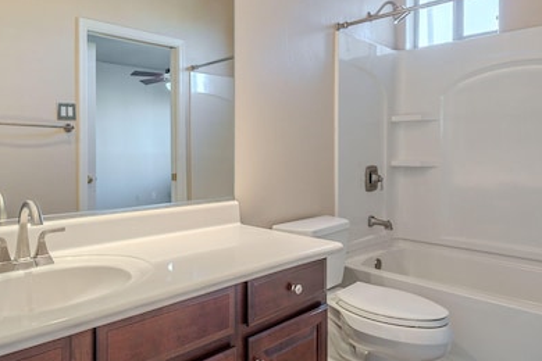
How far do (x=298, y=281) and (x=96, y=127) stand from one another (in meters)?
0.85

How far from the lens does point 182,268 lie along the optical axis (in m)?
1.07

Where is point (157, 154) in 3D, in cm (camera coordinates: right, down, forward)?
(-45, -10, 149)

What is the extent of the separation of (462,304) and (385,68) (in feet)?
5.11

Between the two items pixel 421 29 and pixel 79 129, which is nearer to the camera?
pixel 79 129

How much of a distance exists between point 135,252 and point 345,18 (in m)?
1.90

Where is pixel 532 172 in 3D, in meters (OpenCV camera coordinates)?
(1.50, -0.05, 2.44)

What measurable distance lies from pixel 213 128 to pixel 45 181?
2.42 ft

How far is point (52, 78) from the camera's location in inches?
46.3

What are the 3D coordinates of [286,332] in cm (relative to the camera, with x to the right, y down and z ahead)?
(4, 47, 125)

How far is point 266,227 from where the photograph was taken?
195 centimetres

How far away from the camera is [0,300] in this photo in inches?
36.2

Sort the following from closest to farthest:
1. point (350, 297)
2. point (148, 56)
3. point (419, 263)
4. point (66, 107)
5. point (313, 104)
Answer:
1. point (66, 107)
2. point (148, 56)
3. point (350, 297)
4. point (313, 104)
5. point (419, 263)

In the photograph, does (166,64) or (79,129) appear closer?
(79,129)

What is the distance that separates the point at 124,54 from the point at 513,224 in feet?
7.84

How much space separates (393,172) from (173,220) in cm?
189

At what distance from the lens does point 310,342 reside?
1346mm

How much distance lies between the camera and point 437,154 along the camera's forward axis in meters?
2.75

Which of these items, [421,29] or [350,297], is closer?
[350,297]

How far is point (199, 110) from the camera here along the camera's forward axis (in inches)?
64.8

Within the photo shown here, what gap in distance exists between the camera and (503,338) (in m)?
1.92

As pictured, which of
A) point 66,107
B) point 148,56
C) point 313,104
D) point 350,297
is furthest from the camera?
point 313,104

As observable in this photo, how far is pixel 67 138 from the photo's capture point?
1215 millimetres
